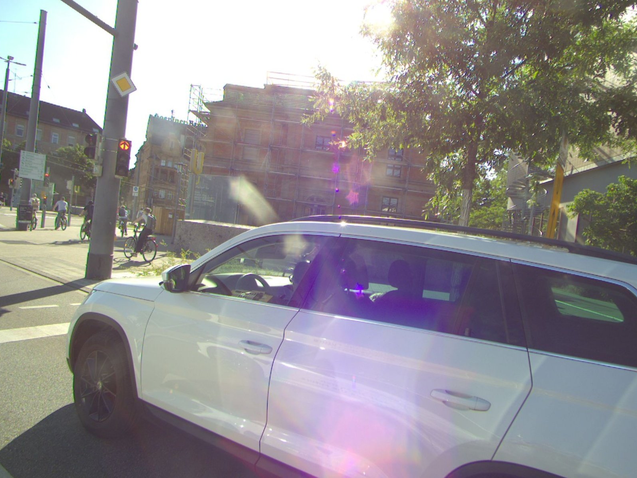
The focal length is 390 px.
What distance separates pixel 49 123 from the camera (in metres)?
77.6

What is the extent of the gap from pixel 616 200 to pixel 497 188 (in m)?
18.5

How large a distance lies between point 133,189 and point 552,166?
41924 mm

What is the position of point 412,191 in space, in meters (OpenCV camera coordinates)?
(7.70, -3.76, 31.71)

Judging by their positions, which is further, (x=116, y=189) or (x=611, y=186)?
(x=611, y=186)

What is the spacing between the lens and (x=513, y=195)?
29.7 m

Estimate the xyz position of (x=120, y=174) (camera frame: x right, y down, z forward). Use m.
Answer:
(-4.43, -1.40, 9.13)

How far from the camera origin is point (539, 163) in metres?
4.17

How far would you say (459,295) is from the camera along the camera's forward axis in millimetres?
1795

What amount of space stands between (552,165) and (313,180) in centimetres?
2830

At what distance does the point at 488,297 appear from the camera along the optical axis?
168 centimetres

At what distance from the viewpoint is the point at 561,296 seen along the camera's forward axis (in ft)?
5.09

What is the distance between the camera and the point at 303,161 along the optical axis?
108ft

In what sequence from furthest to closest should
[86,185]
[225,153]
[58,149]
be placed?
[58,149] > [86,185] > [225,153]

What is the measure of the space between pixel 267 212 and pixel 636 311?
32915mm

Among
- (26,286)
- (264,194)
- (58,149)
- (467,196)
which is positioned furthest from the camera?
(58,149)

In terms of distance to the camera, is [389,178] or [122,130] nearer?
[122,130]

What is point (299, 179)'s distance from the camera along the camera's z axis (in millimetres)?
32559

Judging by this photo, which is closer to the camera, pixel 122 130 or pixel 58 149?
pixel 122 130

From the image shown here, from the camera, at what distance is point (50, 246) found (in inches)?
593

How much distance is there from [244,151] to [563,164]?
31.8m

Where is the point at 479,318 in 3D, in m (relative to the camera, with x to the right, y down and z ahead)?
(1.21, 0.57, 2.87)

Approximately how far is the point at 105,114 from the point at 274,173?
74.9ft
